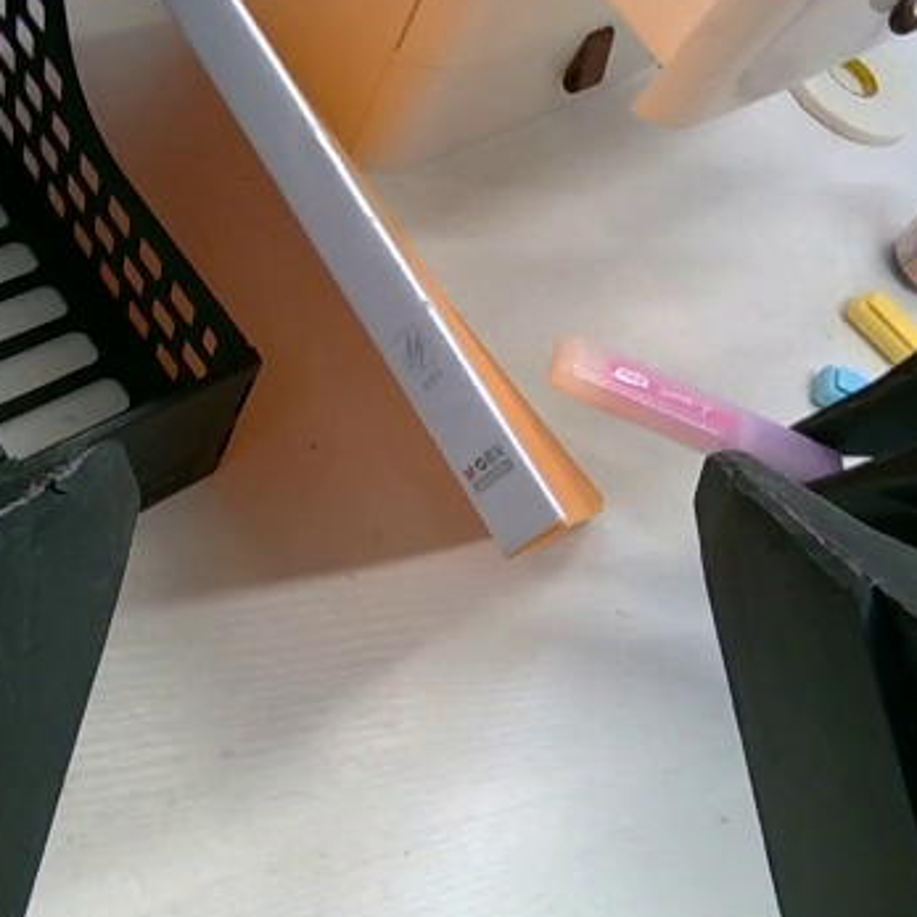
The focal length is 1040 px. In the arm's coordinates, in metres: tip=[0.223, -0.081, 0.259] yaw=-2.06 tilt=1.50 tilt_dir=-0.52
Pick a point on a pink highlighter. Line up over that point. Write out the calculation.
Pink highlighter: pixel (706, 416)
Going straight down, the gripper lands at: (156, 807)
Gap right in the image: about 0.162 m
Gap up in the image: about 0.127 m
Image right, in the arm's axes = (cos(yaw), sin(yaw)) = (cos(-2.06), sin(-2.06)) = (-0.470, -0.883)
Image up, in the arm's axes = (-sin(yaw), cos(yaw)) = (0.883, -0.470)
Move = gap right * image right + gap up * image up = 0.162 * (-0.470, -0.883) + 0.127 * (0.883, -0.470) = (0.036, -0.203) m
Goal = tip + move = (0.223, -0.081) + (0.036, -0.203) = (0.259, -0.284) m
Distance to move = sqrt(0.036^2 + (-0.203)^2) = 0.206 m
Lined up to begin with (within 0.02 m)? 0.206 >= 0.02, so no
